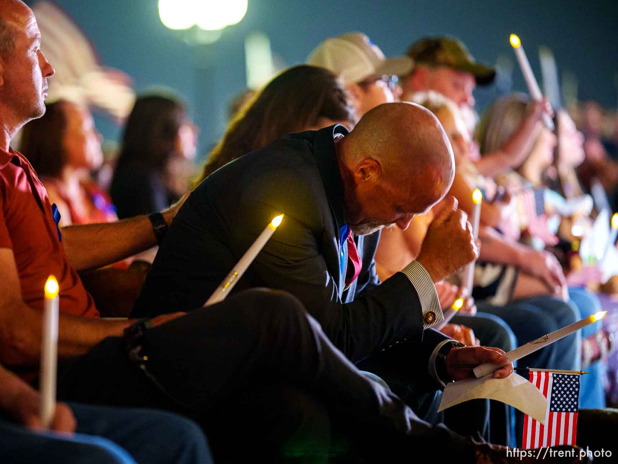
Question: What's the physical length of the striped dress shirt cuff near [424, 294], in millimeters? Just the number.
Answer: 113

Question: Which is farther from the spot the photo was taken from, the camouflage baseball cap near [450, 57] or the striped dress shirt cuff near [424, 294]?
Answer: camouflage baseball cap

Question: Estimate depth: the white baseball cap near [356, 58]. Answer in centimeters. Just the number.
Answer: 279.9

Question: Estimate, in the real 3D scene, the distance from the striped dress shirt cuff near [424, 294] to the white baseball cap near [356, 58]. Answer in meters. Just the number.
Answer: 1.025

